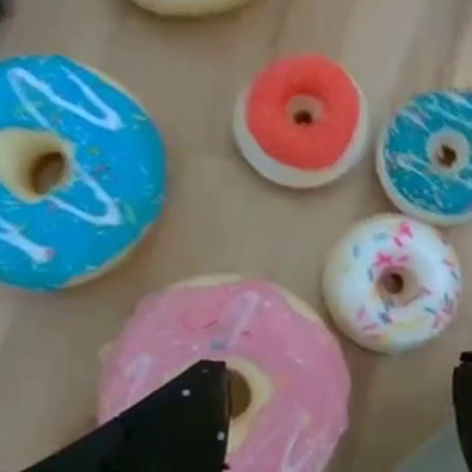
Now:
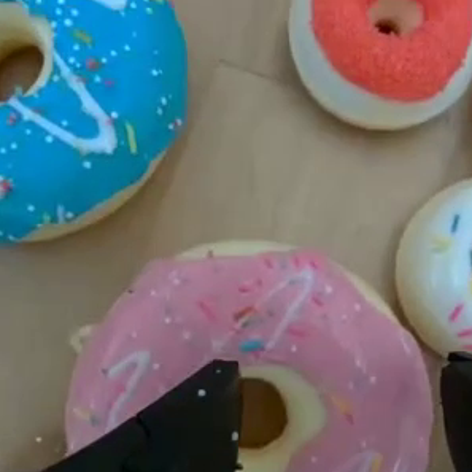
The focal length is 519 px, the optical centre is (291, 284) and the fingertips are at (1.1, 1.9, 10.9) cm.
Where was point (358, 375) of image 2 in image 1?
[290, 361]
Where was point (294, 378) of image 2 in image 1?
[250, 365]
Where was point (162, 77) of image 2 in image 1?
[148, 170]
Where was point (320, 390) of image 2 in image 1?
[267, 372]
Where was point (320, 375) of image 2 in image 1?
[266, 363]
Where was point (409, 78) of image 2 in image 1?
[316, 153]
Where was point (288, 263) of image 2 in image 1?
[239, 288]
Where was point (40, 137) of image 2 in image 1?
[70, 218]
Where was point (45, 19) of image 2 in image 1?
[68, 141]
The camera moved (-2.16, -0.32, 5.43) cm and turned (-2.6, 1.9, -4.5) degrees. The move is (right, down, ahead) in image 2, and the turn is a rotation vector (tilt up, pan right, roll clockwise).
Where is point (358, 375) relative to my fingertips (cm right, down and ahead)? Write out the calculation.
In image 1: (290, 361)
Lens distortion: small
Corrected for the turn = (290, 361) rotated by (2.6, -1.9, 4.5) degrees = (268, 336)
Disparity in x = 268 − 358 = -90 px
Pixels from centre = 268 − 291 = -23 px
Depth = (focal length × move right − pixels from centre × move ahead) ÷ disparity = (519 × (-2.16) − (-23) × 5.43) ÷ (-90) = (-1121.04 − (-124.89)) ÷ (-90) = -996.15 ÷ (-90) = 11.1 cm
Right of the camera = (x − centre x) × depth ÷ focal length = (358 − 291) × 11.1 ÷ 519 = 1.4 cm
Down from the camera = (y − centre y) × depth ÷ focal length = (375 − 284) × 11.1 ÷ 519 = 1.9 cm
From the fingertips = (right, down, depth) − fingertips = (1.4, 1.9, 11.1) − (1.1, 1.9, 10.9) = (0.3, 0.0, 0.2) cm
Between the fingers? yes
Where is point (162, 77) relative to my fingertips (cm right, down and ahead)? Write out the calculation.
In image 1: (148, 170)
Lens distortion: small
Corrected for the turn = (148, 170) rotated by (2.6, -1.9, 4.5) degrees = (138, 132)
Disparity in y = 132 − 77 = 55 px
Pixels from centre = 132 − 284 = -152 px
Depth = (focal length × move down − pixels from centre × move ahead) ÷ disparity = (519 × (-0.32) − (-152) × 5.43) ÷ 55 = (-166.08 − (-825.36)) ÷ 55 = 659.28 ÷ 55 = 12.0 cm
Right of the camera = (x − centre x) × depth ÷ focal length = (162 − 291) × 12.0 ÷ 519 = -3.0 cm
Down from the camera = (y − centre y) × depth ÷ focal length = (77 − 284) × 12.0 ÷ 519 = -4.8 cm
From the fingertips = (right, down, depth) − fingertips = (-3.0, -4.8, 12.0) − (1.1, 1.9, 10.9) = (-4.1, -6.7, 1.1) cm
Between the fingers? no
